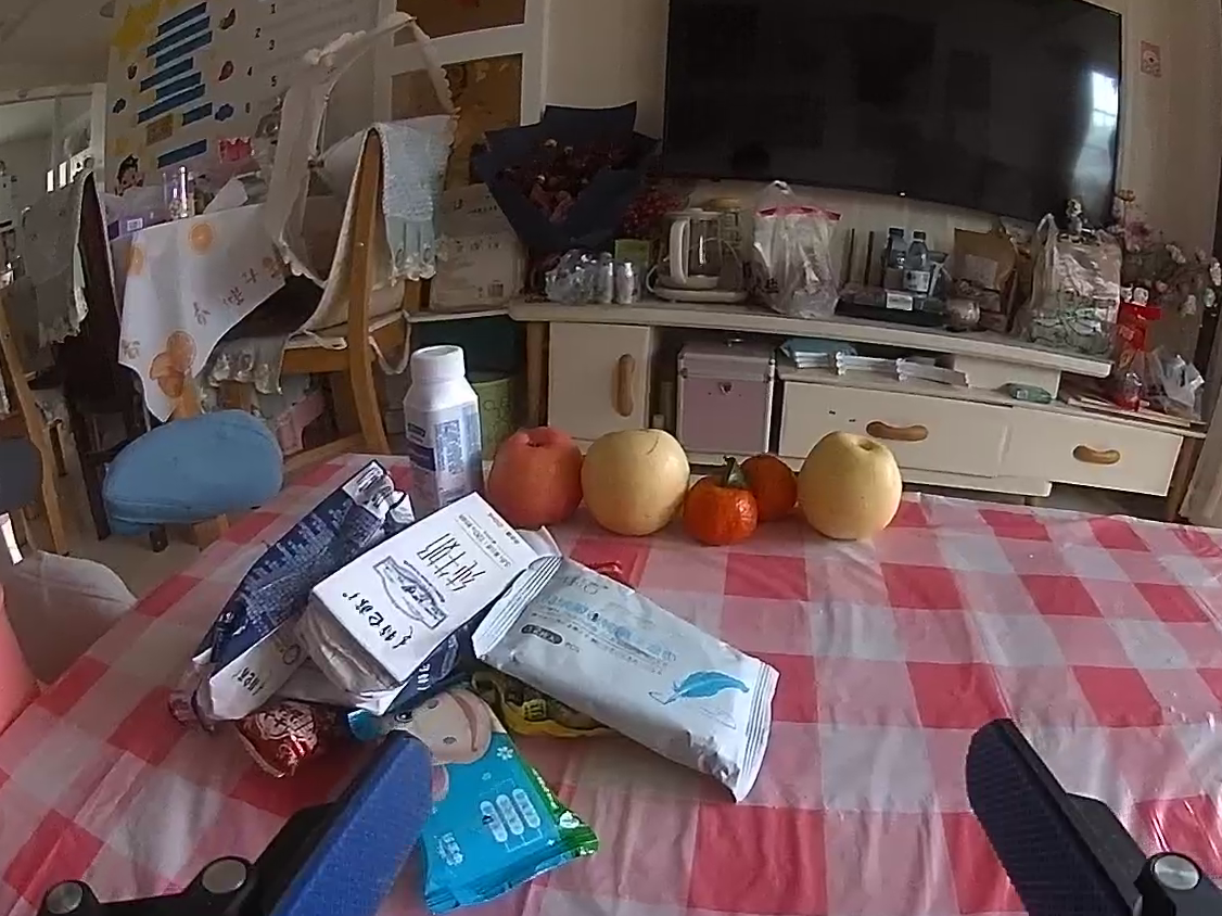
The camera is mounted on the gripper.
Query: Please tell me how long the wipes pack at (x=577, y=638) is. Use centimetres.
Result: 14.1 centimetres
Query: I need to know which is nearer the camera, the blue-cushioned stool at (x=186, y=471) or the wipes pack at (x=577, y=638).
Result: The wipes pack
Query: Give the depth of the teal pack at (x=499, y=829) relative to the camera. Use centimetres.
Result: 23.2 centimetres
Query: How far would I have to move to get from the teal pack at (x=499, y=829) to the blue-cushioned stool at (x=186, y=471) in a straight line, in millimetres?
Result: 737 millimetres
